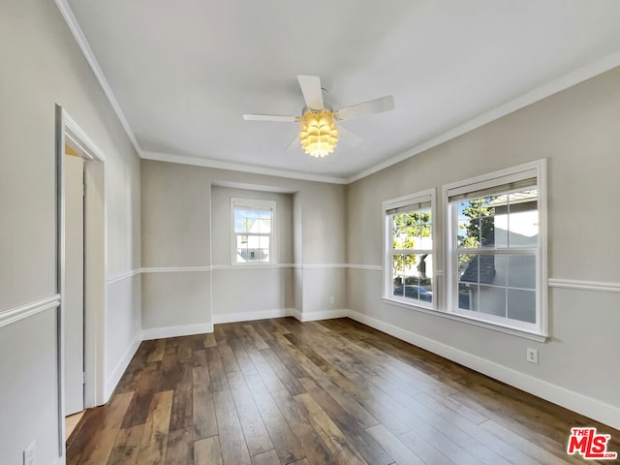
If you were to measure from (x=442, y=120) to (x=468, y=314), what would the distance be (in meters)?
2.03

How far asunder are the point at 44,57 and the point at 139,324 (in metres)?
3.18

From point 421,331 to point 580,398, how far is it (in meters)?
1.51

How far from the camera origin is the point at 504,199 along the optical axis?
265 centimetres

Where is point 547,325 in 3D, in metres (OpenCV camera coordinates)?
(1.91, 0.75, 2.23)

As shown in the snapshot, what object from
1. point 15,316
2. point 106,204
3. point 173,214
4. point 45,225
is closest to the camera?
point 15,316

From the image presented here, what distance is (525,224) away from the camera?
249 cm

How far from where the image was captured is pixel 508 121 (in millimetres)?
2533

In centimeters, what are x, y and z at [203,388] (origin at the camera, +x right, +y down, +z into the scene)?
(-94, 138, 245)

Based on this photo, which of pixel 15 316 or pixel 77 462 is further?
pixel 77 462

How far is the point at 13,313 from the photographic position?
1.08 meters

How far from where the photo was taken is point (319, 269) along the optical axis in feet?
15.9

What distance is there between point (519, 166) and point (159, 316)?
449 centimetres

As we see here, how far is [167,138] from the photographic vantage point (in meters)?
3.27

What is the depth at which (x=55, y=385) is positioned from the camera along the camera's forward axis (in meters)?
1.42

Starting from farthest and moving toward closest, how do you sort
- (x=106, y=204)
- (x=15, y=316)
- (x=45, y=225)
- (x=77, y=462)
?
1. (x=106, y=204)
2. (x=77, y=462)
3. (x=45, y=225)
4. (x=15, y=316)

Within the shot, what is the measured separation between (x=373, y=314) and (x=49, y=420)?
376 cm

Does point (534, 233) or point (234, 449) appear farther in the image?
point (534, 233)

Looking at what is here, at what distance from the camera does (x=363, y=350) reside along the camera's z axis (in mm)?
3350

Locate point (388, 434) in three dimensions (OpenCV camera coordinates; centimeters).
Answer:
(52, 134, 184)

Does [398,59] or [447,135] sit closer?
[398,59]

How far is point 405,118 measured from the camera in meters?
2.78

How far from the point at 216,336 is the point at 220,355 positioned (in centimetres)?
71
